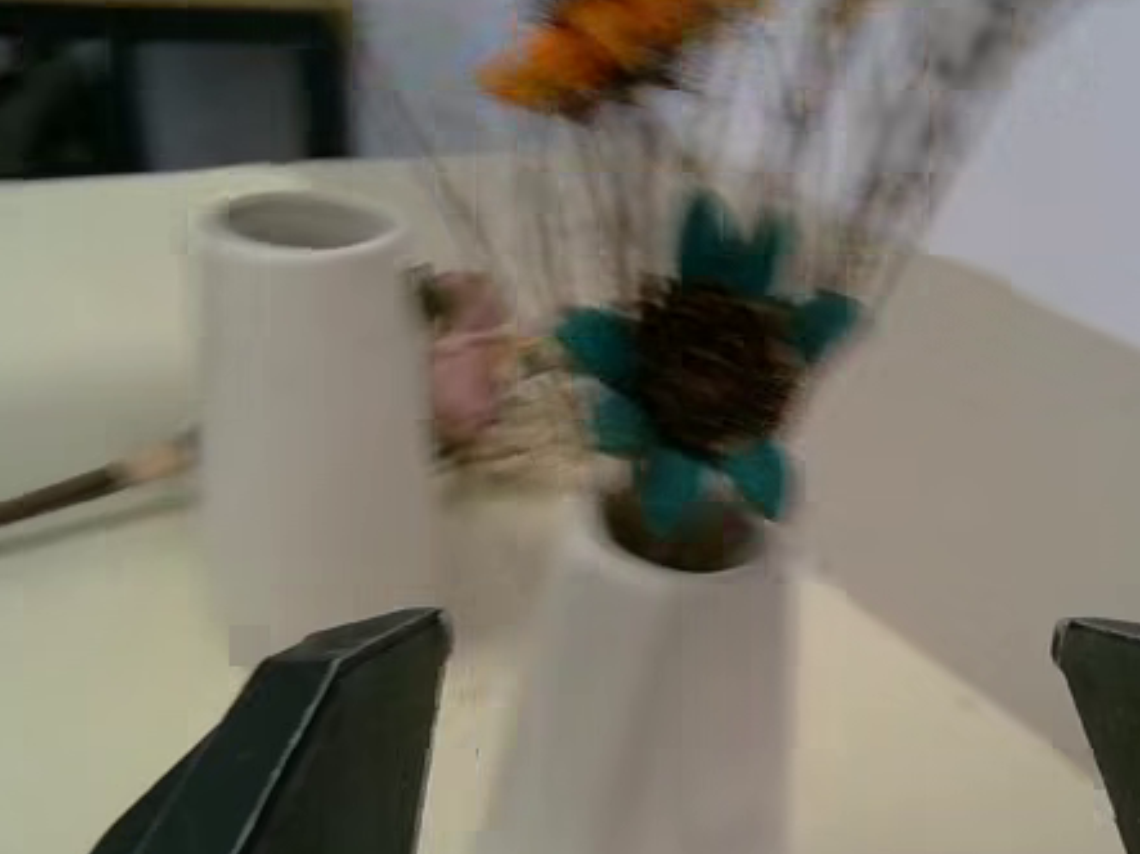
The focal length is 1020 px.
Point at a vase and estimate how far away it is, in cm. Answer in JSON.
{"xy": [644, 778], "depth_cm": 19.2}
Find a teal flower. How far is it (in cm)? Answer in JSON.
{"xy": [714, 363], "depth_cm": 16.2}
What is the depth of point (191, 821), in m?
0.06
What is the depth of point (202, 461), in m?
0.32
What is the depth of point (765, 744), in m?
0.21
